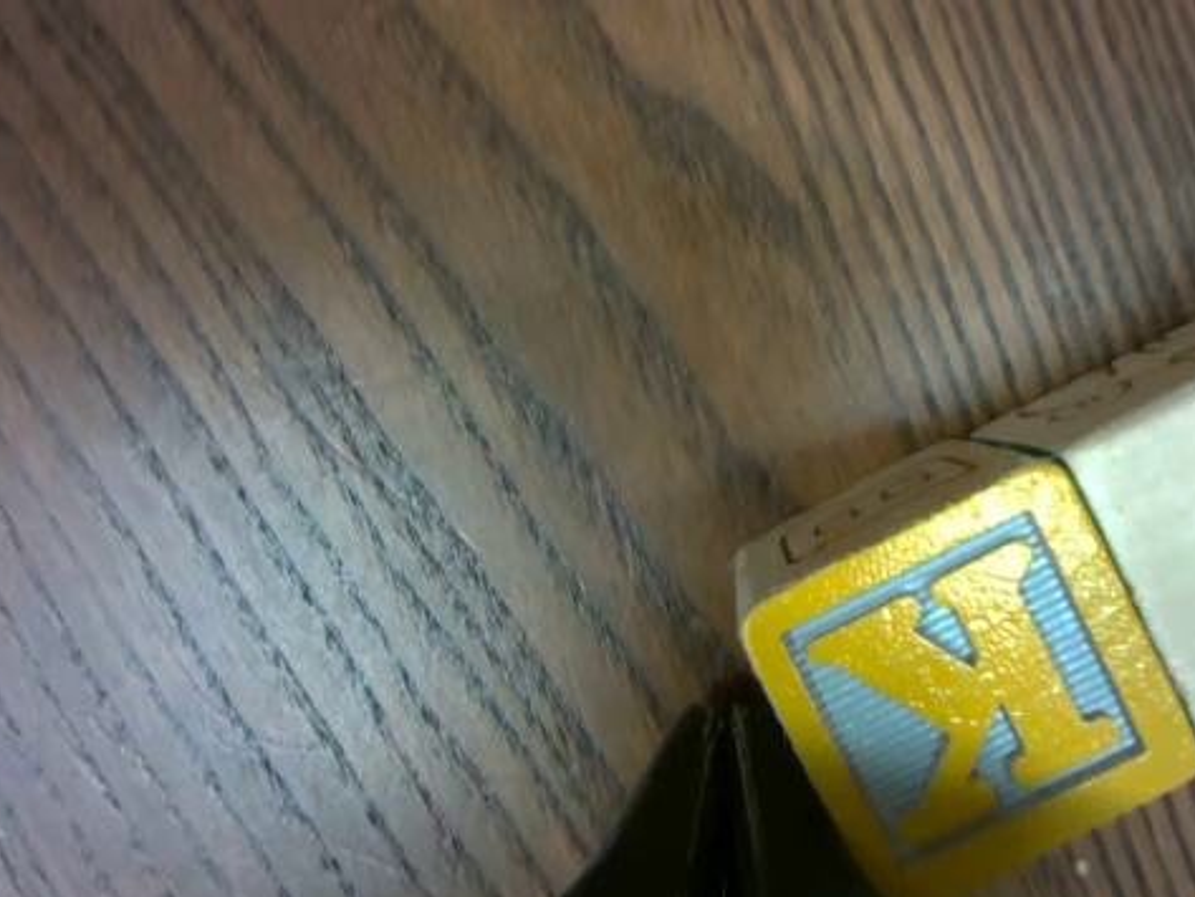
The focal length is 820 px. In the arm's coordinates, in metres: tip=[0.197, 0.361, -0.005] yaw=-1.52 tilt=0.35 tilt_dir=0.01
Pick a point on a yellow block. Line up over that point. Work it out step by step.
Yellow block: pixel (956, 658)
Going straight down, the gripper lands at: (718, 736)
Error right in the picture ≈ 0.021 m
Error up in the picture ≈ 0.019 m
Picture right, in the arm's axes = (cos(yaw), sin(yaw)) = (cos(-1.52), sin(-1.52)) = (0.051, -0.999)
Picture up, in the arm's axes = (-sin(yaw), cos(yaw)) = (0.999, 0.051)
Move = error right × picture right + error up × picture up = 0.021 × (0.051, -0.999) + 0.019 × (0.999, 0.051) = (0.020, -0.020) m
Target = tip + move = (0.197, 0.361) + (0.020, -0.020) = (0.217, 0.341) m
Length of the move = √(0.020² + (-0.020)²) = 0.028 m
Lined up before moving (within 0.02 m)? 0.028 ≥ 0.02, so no
